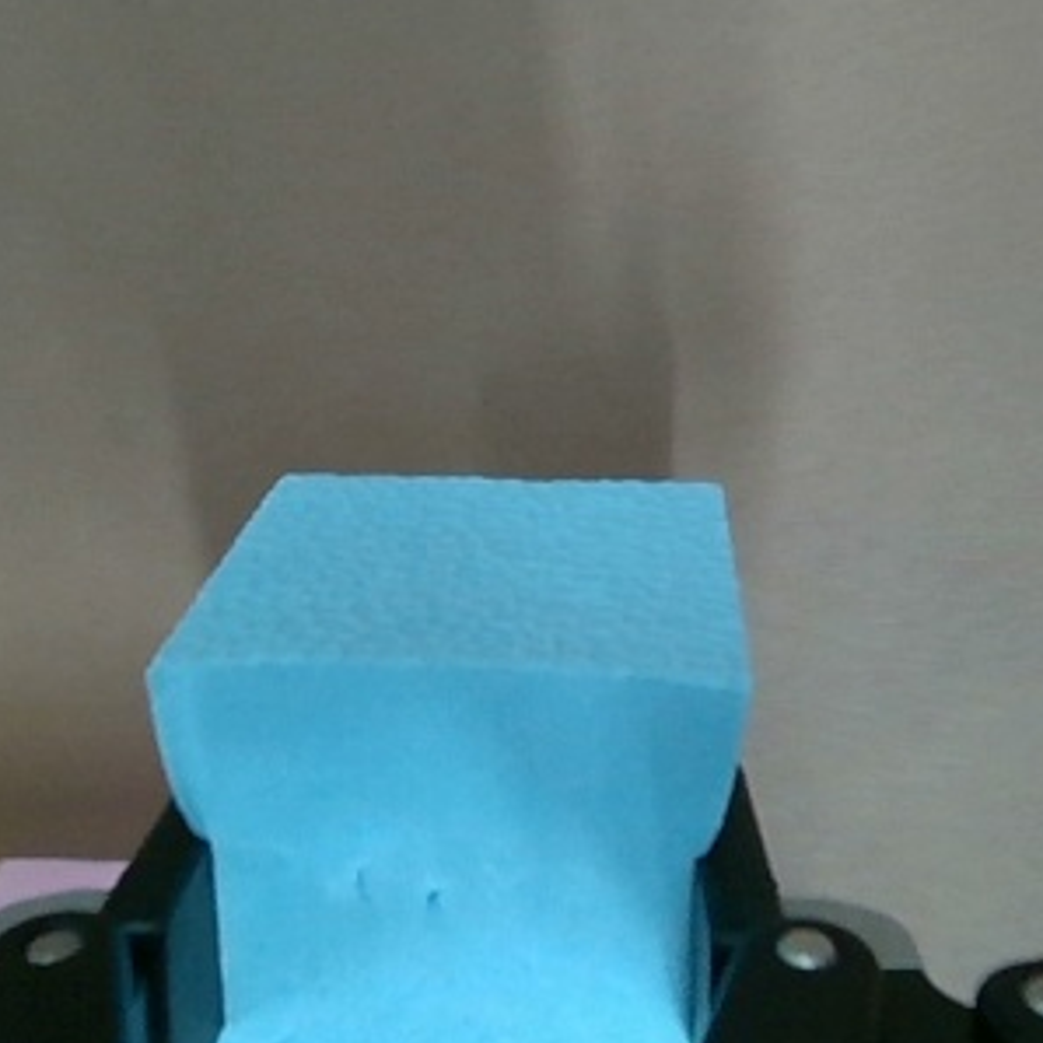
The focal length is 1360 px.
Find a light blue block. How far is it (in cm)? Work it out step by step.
Location: (449, 701)
Edge pixels: (201, 830), (708, 841)
Apparent size = √((708 − 201)² + (841 − 830)²) = 507 px
Physical size ≈ 5.1 cm
Distance = focal length × physical size ÷ apparent size = 1360 × 5.1 ÷ 507 = 13.7 cm
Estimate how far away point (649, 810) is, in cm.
13.5
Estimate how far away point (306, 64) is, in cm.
19.7
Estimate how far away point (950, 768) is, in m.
0.211
